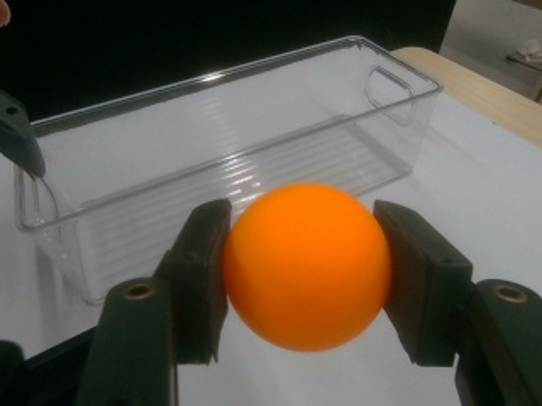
How do the ball @ (304, 264) and the spot at (456, 115) compare, which is closer to the camera? Answer: ball @ (304, 264)
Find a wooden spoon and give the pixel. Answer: no wooden spoon in this image
